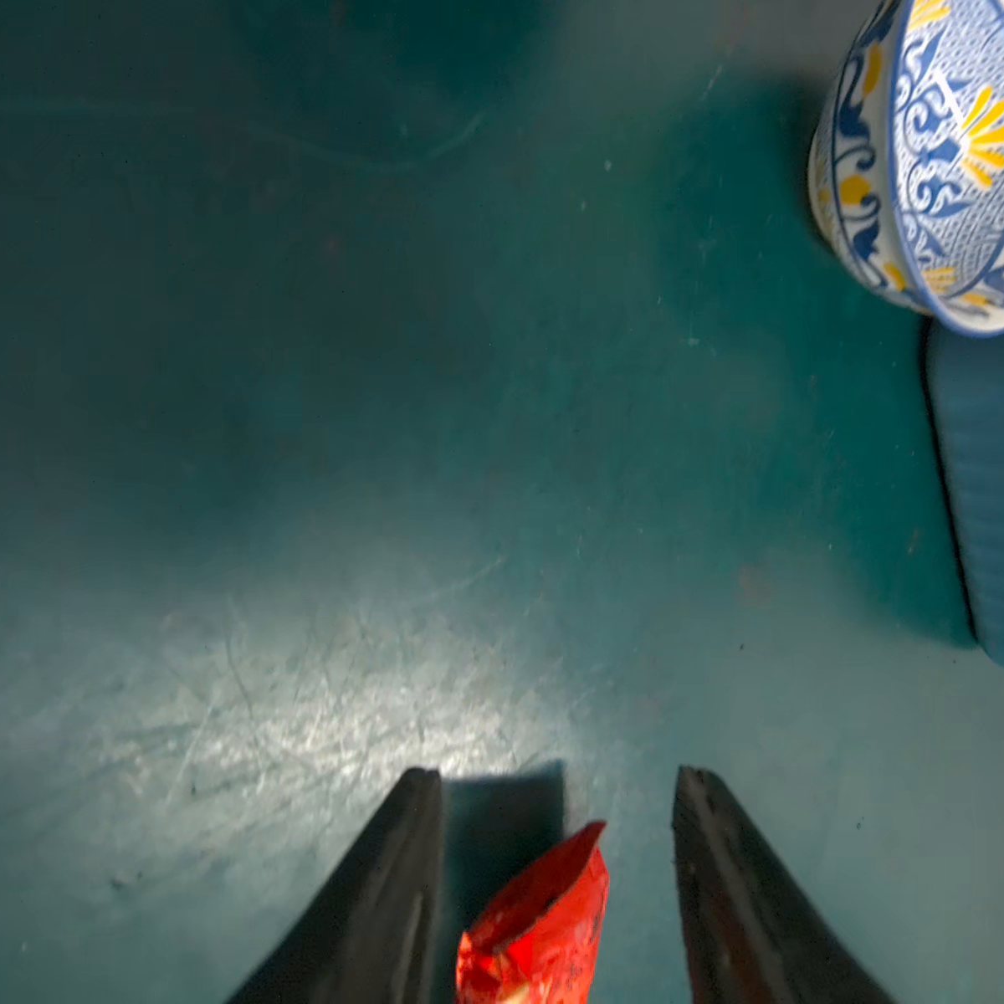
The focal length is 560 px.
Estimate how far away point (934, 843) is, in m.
0.33
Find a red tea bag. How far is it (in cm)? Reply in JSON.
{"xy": [528, 953], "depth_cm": 15.8}
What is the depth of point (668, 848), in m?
0.23
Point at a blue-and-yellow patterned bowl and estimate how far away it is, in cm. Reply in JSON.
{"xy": [957, 137], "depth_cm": 20.5}
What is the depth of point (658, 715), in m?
0.21
